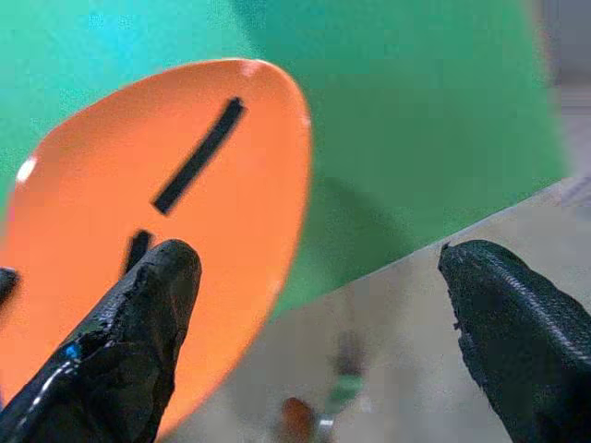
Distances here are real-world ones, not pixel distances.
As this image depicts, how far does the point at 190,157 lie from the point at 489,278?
0.210m

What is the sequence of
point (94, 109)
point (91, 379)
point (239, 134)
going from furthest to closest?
point (94, 109), point (239, 134), point (91, 379)

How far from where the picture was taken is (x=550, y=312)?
0.065 metres

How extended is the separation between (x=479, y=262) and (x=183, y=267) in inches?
2.71

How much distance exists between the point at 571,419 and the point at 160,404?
72 mm

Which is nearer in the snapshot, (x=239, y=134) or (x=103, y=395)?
(x=103, y=395)

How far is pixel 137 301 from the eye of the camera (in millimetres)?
70

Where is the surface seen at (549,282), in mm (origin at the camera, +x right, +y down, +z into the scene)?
(50, 13, 73)

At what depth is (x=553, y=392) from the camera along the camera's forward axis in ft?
0.203

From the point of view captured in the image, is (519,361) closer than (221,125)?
Yes

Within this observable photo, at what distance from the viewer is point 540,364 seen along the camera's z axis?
0.212ft

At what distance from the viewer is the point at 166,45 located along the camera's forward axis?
336 mm

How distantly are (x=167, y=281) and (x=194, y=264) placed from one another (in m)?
0.018

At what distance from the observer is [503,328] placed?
75 mm

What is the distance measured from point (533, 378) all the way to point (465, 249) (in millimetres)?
32

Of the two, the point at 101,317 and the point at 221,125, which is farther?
the point at 221,125

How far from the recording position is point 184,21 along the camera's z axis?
1.077ft

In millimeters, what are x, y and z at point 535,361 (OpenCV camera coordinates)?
(42, 25, 66)

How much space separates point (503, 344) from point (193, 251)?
0.076m

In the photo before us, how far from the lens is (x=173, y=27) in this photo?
33.0 centimetres

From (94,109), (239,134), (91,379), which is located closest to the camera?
(91,379)

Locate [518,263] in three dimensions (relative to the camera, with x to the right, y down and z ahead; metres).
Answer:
(0.048, 0.010, 0.080)

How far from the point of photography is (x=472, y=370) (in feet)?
0.285
